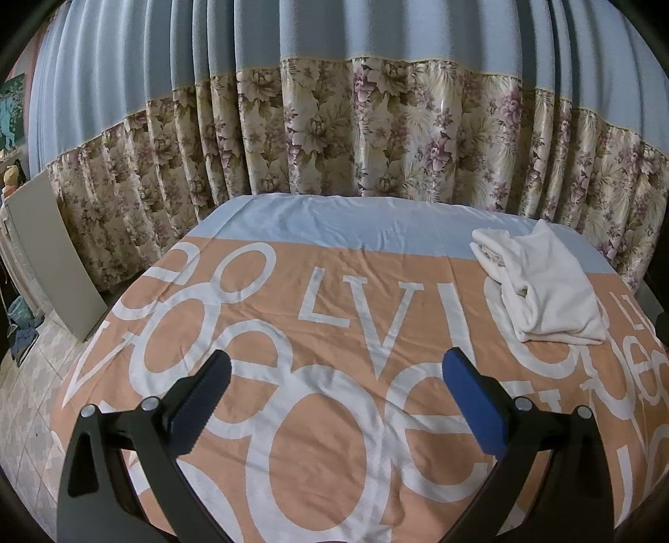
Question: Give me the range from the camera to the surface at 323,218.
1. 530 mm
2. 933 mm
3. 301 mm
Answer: 1.

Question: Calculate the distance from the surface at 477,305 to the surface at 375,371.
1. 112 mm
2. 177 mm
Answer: 2.

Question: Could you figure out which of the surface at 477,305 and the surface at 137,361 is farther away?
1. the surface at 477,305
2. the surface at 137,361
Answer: 1.

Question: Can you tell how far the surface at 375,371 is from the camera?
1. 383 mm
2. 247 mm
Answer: 2.

